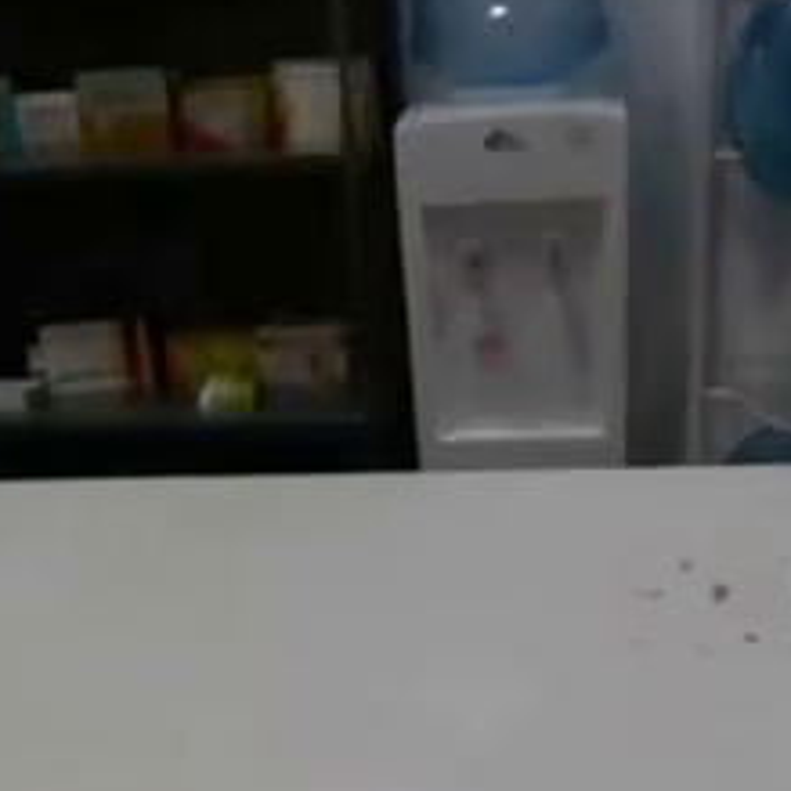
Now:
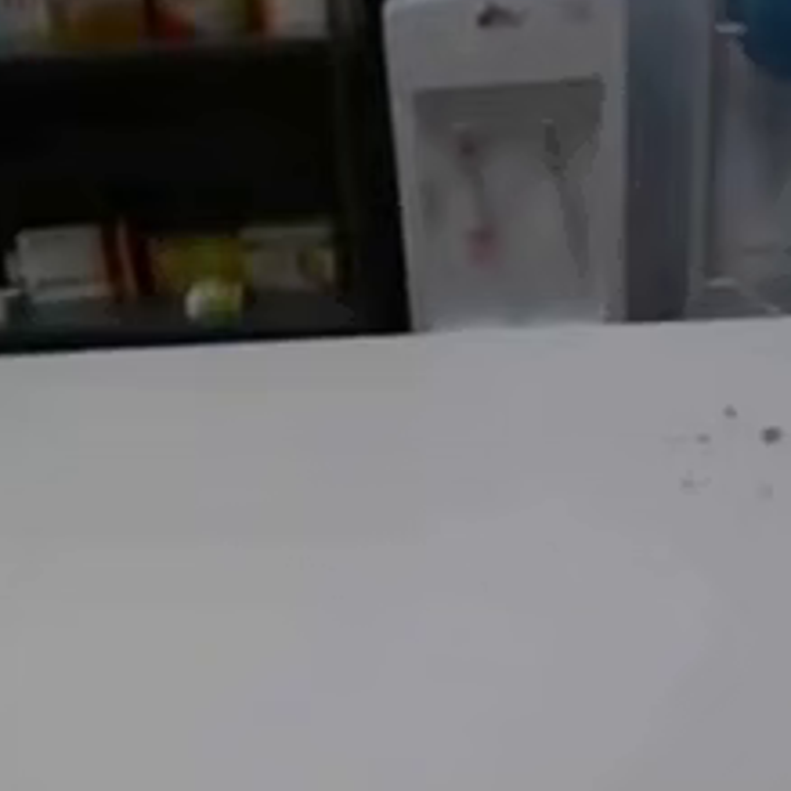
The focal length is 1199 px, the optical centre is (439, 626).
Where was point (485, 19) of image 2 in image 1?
[492, 142]
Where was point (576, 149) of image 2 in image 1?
[578, 265]
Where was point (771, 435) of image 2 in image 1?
[728, 591]
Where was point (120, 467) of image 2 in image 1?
[117, 605]
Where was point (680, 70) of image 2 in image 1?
[683, 188]
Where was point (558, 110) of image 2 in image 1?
[561, 227]
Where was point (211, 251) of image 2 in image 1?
[226, 347]
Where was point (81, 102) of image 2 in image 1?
[107, 207]
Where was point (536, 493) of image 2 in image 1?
[503, 645]
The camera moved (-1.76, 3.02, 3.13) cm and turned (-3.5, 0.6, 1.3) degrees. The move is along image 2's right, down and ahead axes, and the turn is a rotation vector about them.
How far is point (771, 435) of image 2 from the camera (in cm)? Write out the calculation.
In image 1: (728, 591)
Lens distortion: small
Without the rotation = (728, 591) rotated by (3.5, -0.6, -1.3) degrees = (714, 511)
Parallax in y = 511 − 435 = 76 px
Pixels from centre = 511 − 626 = -115 px
Depth = (focal length × move down − pixels from centre × move ahead) ÷ parallax = (1199 × 3.02 − (-115) × 3.13) ÷ 76 = (3620.98 − (-359.95)) ÷ 76 = 3980.93 ÷ 76 = 52.4 cm
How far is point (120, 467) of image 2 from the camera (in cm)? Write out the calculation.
In image 1: (117, 605)
Lens distortion: small
Without the rotation = (117, 605) rotated by (3.5, -0.6, -1.3) degrees = (101, 539)
Parallax in y = 539 − 467 = 72 px
Pixels from centre = 539 − 626 = -87 px
Depth = (focal length × move down − pixels from centre × move ahead) ÷ parallax = (1199 × 3.02 − (-87) × 3.13) ÷ 72 = (3620.98 − (-272.31)) ÷ 72 = 3893.29 ÷ 72 = 54.1 cm
